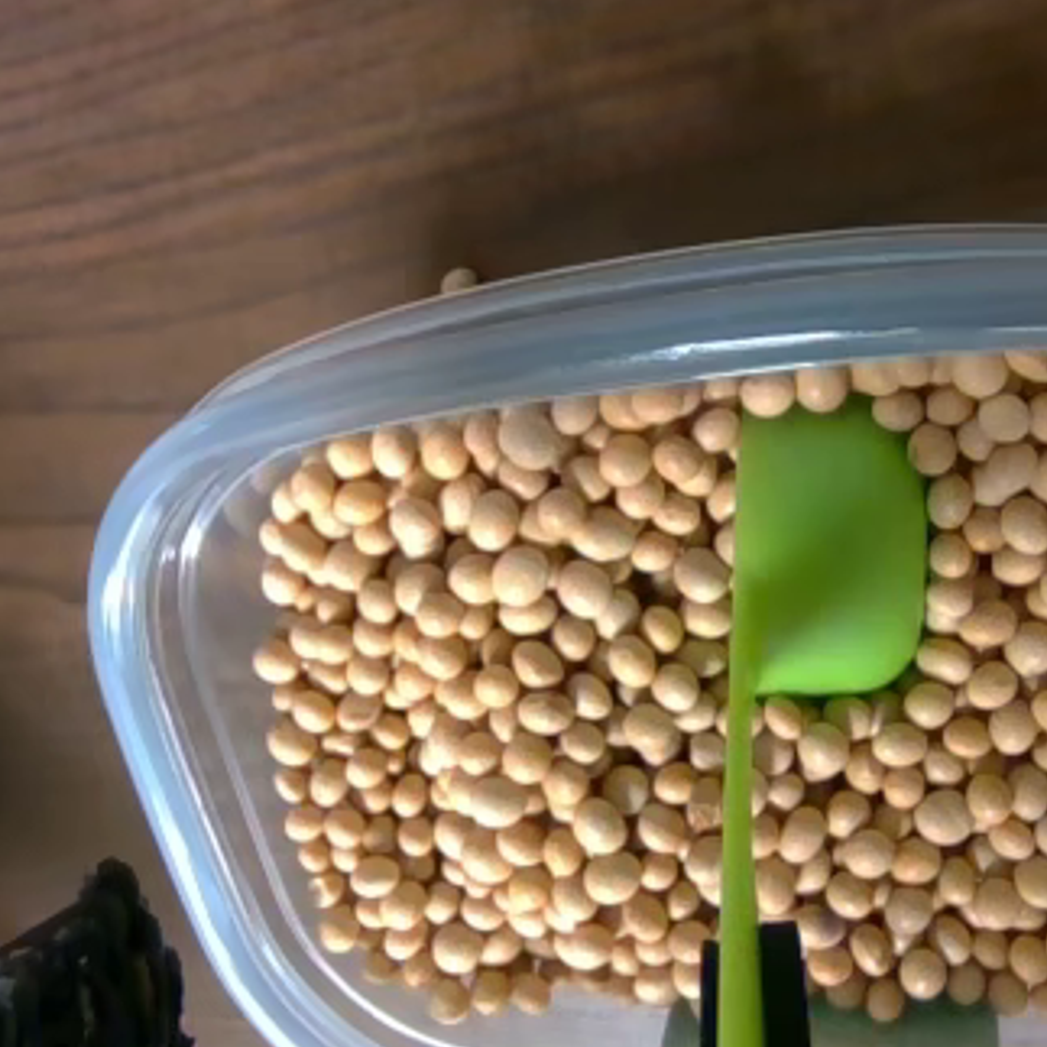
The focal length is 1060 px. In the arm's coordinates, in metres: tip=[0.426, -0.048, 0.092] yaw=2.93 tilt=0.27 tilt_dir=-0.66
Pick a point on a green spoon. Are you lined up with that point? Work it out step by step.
Green spoon: pixel (828, 614)
Where the gripper would land: (748, 704)
Offset right in the picture ~ 0.010 m
Offset up in the picture ~ 0.015 m
Picture right, in the arm's axes = (cos(yaw), sin(yaw)) = (cos(2.93), sin(2.93)) = (-0.978, 0.210)
Picture up, in the arm's axes = (-sin(yaw), cos(yaw)) = (-0.210, -0.978)
Move = offset right * picture right + offset up * picture up = 0.010 * (-0.978, 0.210) + 0.015 * (-0.210, -0.978) = (-0.013, -0.013) m
Target = tip + move = (0.426, -0.048) + (-0.013, -0.013) = (0.413, -0.061) m
Distance to move = sqrt((-0.013)**2 + (-0.013)**2) = 0.018 m
Lined up (within 0.02 m)? 0.018 < 0.02, so yes
